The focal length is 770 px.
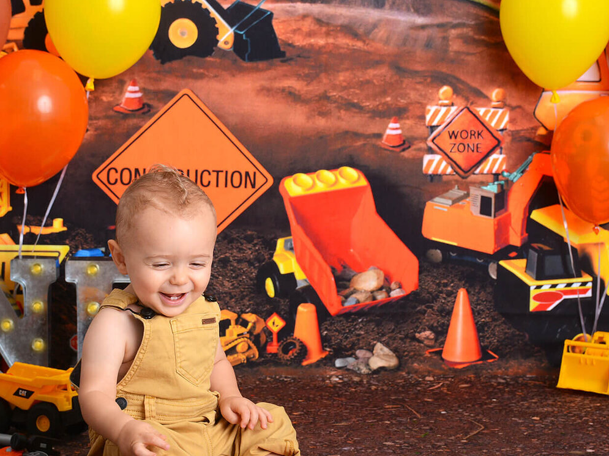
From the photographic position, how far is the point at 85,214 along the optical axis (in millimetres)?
2904

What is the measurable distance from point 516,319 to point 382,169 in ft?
2.63

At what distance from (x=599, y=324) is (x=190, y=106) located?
5.96ft

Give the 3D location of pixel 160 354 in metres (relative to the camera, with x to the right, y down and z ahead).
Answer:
(-0.33, 0.29, 1.76)

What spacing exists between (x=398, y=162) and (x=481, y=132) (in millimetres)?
348

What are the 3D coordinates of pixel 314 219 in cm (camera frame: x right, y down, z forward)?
(4, -3, 298)

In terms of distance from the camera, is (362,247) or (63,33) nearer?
(63,33)

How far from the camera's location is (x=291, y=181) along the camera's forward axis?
117 inches

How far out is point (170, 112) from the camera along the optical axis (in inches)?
114

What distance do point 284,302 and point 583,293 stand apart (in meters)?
1.18

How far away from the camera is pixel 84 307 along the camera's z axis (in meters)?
2.70

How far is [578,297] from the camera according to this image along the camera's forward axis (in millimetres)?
3030

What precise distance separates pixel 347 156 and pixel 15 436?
5.12 ft

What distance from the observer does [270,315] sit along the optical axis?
2979mm

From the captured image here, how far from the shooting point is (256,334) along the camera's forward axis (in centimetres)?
298

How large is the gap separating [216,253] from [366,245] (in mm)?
587

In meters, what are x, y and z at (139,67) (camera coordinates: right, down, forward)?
(-0.62, -0.60, 2.90)

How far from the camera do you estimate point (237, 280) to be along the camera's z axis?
9.76ft

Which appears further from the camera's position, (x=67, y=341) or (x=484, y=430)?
(x=67, y=341)

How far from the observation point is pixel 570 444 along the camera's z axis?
223 centimetres

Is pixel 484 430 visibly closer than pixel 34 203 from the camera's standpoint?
Yes
